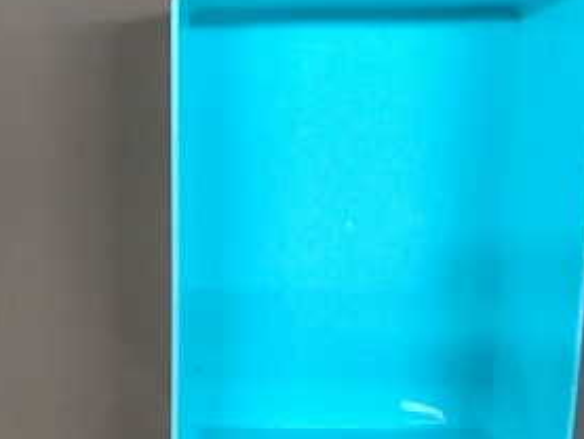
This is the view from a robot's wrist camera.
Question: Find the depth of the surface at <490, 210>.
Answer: 57.9 cm

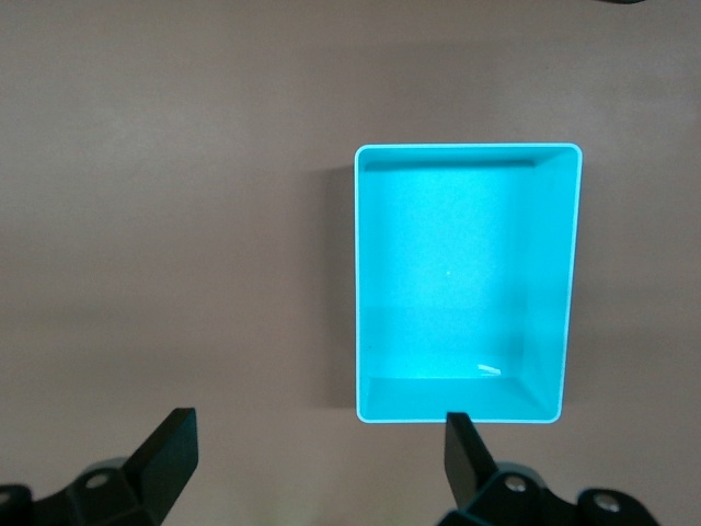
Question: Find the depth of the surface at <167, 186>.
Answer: 55.7 cm

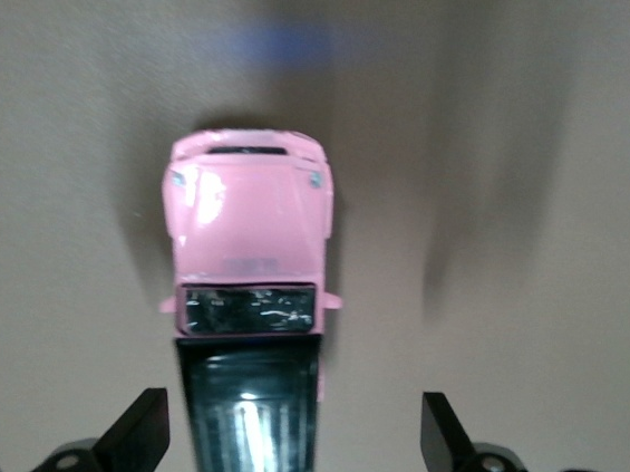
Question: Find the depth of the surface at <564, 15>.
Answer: 13.2 cm

